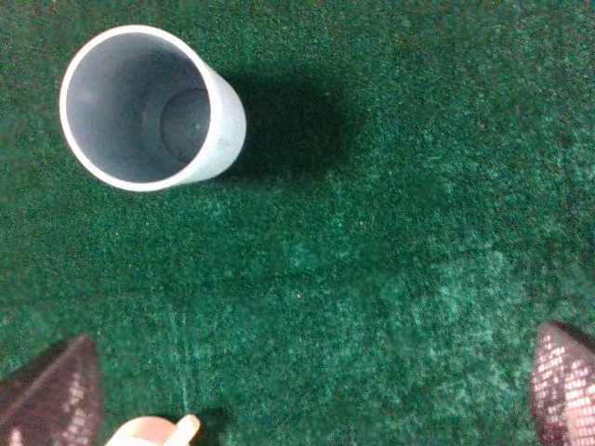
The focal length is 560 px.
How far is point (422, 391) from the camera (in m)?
0.371
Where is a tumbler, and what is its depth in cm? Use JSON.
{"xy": [150, 106], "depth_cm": 35.0}
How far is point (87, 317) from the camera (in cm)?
38.2
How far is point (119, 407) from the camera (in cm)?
38.6
